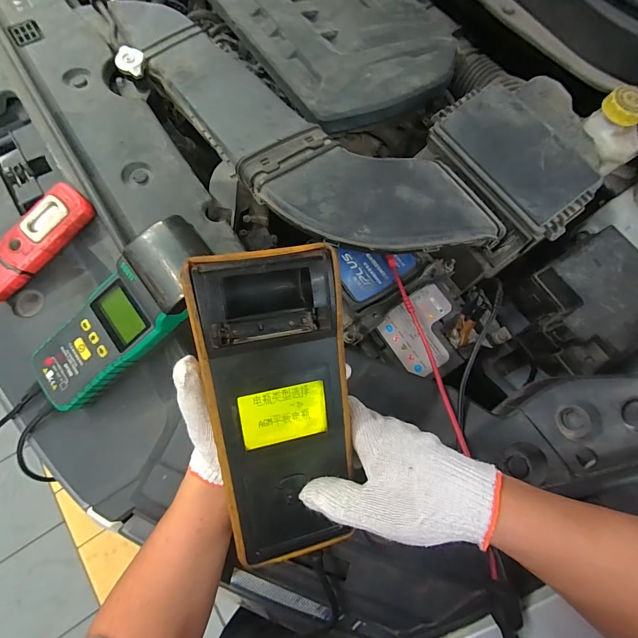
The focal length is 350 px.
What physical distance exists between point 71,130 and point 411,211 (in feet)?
1.610

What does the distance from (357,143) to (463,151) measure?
0.229m

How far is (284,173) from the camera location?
0.448m

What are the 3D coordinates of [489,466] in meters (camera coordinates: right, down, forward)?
(0.134, 0.116, 0.273)

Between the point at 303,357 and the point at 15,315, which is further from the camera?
the point at 15,315

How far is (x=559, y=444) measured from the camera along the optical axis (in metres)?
0.331

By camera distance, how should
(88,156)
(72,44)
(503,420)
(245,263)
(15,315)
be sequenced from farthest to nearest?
(72,44), (88,156), (15,315), (503,420), (245,263)

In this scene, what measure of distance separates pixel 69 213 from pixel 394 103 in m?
0.494

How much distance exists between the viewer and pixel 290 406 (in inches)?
10.03

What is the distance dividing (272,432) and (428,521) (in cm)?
12.2

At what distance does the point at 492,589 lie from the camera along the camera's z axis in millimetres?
280

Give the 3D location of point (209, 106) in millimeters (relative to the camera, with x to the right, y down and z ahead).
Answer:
(-169, -330, 538)

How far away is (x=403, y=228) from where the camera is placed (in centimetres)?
41.8

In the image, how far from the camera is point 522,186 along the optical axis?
1.528 ft

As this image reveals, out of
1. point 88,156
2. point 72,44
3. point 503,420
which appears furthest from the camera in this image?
point 72,44

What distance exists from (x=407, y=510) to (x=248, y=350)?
0.152 metres

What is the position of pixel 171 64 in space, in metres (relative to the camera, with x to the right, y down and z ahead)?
(-0.241, -0.415, 0.566)

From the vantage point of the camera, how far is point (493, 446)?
34.2 cm

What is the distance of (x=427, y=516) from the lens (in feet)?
0.761

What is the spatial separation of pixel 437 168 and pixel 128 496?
21.32 inches

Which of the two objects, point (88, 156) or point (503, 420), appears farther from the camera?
point (88, 156)

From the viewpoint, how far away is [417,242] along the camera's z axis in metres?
0.418

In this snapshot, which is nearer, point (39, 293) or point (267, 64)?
point (39, 293)
